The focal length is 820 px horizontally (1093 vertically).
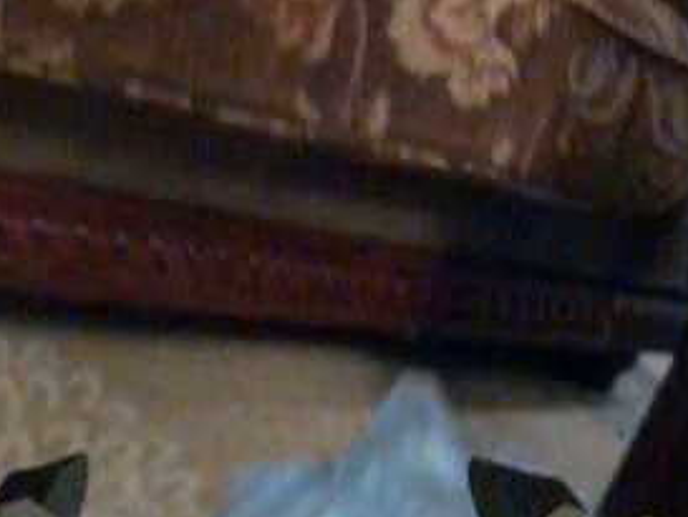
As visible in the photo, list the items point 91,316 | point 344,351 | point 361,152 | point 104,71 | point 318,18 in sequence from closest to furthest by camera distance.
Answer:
point 104,71 → point 318,18 → point 361,152 → point 91,316 → point 344,351

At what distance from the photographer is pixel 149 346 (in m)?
0.918

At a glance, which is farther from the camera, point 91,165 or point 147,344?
point 147,344

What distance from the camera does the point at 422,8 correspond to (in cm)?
77.3

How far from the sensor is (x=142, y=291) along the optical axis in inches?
31.80

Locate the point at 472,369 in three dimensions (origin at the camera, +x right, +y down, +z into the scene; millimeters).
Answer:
(191, 125, 1294)

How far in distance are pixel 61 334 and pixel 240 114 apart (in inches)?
12.28

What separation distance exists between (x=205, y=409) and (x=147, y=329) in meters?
0.112

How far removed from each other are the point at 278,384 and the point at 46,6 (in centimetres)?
51.8

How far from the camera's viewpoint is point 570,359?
1436mm

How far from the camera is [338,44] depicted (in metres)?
0.724

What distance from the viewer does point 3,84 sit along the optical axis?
0.658 m

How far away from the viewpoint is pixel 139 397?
84.7cm

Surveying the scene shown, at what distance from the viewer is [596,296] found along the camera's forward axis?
4.311 feet

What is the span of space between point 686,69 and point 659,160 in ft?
0.303

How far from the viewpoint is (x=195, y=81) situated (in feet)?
2.143

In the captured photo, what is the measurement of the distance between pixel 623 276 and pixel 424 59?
26.63 inches

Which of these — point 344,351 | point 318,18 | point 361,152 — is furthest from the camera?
point 344,351

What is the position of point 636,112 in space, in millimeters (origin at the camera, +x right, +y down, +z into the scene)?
(349, -135, 1037)

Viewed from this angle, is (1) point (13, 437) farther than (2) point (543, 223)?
No

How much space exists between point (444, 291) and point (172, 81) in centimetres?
54.0

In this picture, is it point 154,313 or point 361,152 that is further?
point 154,313

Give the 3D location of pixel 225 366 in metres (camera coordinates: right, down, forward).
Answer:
(-0.142, 0.095, 0.965)
